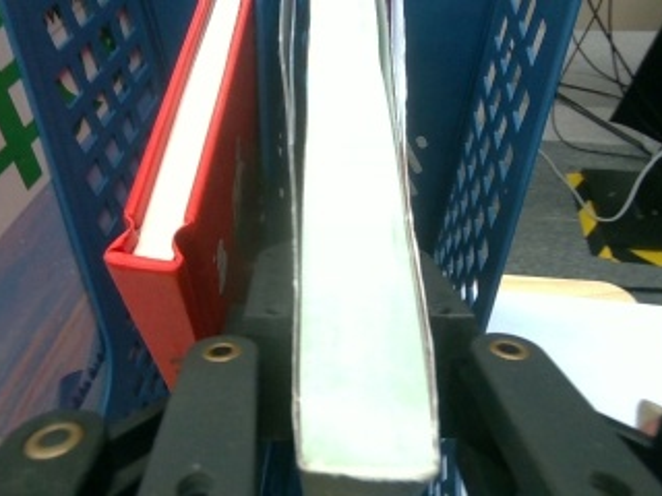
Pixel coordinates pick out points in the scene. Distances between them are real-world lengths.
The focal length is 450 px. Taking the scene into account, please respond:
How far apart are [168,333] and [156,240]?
14 mm

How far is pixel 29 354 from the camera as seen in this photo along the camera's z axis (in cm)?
16.2

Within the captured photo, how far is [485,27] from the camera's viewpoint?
209 mm

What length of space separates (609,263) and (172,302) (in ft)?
4.510

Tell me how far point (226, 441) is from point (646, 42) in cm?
164.3

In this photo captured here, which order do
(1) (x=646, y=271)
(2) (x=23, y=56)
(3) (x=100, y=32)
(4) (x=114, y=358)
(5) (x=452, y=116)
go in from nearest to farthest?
(2) (x=23, y=56), (3) (x=100, y=32), (4) (x=114, y=358), (5) (x=452, y=116), (1) (x=646, y=271)

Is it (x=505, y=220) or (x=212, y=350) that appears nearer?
(x=212, y=350)

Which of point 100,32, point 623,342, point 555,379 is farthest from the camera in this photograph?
point 623,342

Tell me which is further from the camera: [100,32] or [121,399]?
[121,399]

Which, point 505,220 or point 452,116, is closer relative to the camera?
point 505,220

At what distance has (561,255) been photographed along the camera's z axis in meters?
1.236

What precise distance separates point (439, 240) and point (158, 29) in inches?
8.00

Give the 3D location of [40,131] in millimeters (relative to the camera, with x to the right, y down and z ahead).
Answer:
(-104, -42, 153)

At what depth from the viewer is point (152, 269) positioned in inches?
2.45

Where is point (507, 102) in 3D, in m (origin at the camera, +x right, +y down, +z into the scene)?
(0.064, -0.053, 0.167)

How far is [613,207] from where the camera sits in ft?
4.295

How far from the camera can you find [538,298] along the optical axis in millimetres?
357

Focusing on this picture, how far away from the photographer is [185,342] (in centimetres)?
6.7

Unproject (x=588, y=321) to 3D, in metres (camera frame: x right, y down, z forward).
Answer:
(0.190, 0.054, 0.345)

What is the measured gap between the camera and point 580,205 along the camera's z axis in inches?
52.94

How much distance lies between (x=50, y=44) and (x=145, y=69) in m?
0.068

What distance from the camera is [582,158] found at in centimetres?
148.1
